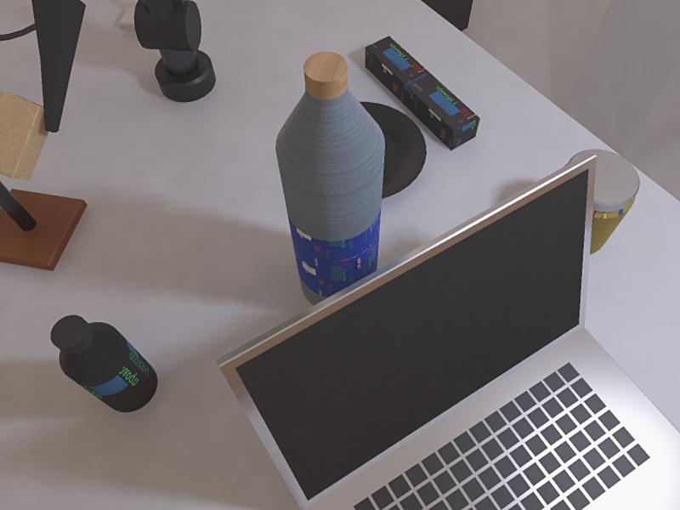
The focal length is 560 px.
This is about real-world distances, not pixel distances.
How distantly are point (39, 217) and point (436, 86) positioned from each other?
0.533 meters

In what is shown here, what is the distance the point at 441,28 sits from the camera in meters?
0.868

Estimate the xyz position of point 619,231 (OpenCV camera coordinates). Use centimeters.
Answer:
(33.5, -2.8, 67.5)

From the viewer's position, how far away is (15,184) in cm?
73.5

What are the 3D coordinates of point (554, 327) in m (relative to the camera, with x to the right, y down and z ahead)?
(0.219, 0.074, 0.573)

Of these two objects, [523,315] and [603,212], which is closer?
[523,315]

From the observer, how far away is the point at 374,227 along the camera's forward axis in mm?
514

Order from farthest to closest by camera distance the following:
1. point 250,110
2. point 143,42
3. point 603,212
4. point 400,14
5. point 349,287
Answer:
point 400,14 > point 250,110 > point 143,42 > point 603,212 > point 349,287

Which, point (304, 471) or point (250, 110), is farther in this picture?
point (250, 110)

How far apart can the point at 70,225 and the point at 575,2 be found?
7.364ft

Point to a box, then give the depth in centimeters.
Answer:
[20, 135], 43.8 centimeters

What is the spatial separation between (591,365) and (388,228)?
0.884 ft

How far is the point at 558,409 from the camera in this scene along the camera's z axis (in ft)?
1.830

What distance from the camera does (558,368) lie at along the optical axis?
1.902 ft

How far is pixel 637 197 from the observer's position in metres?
0.699

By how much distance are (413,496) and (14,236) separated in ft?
1.782

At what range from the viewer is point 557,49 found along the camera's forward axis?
211.7 cm

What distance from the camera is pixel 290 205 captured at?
48.1cm

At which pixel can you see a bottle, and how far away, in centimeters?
[331, 180], 42.6 centimeters
